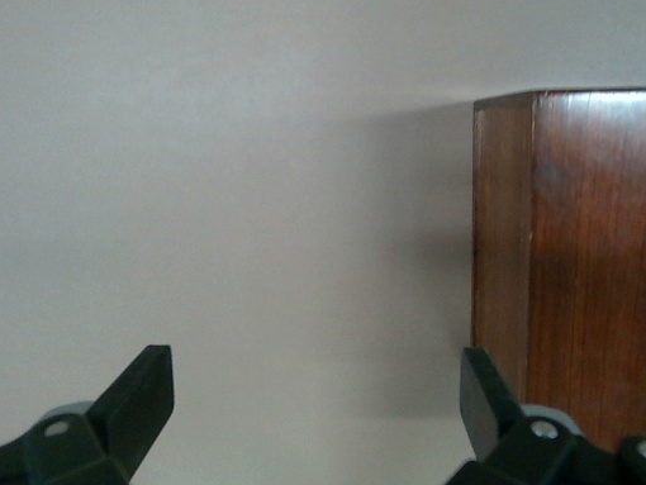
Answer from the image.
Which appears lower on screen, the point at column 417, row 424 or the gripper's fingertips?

The point at column 417, row 424.

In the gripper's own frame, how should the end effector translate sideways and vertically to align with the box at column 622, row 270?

Right 228 mm, down 23 mm.

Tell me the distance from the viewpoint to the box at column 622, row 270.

386 mm.

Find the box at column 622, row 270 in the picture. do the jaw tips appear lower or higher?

Lower.

